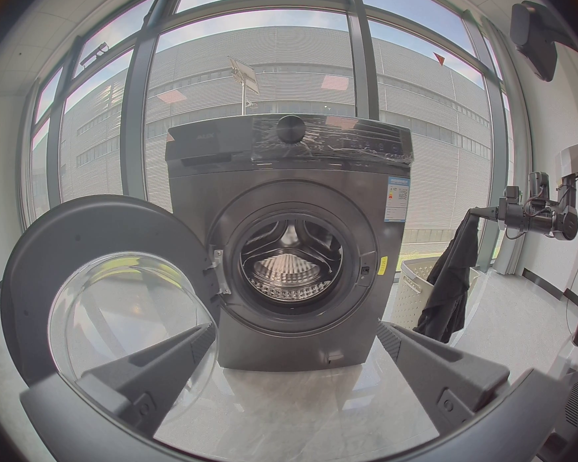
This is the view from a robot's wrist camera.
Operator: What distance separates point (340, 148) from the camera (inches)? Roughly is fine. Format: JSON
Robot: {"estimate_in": 13}
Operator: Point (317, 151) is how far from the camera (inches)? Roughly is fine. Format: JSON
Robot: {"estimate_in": 13}
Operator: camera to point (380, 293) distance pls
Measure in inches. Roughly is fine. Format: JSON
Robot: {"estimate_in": 18}
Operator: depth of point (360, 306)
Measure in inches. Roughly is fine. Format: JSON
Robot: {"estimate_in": 18}
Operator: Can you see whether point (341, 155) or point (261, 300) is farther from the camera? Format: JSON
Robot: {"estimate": "point (261, 300)"}
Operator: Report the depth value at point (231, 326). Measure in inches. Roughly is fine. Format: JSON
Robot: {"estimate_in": 19}
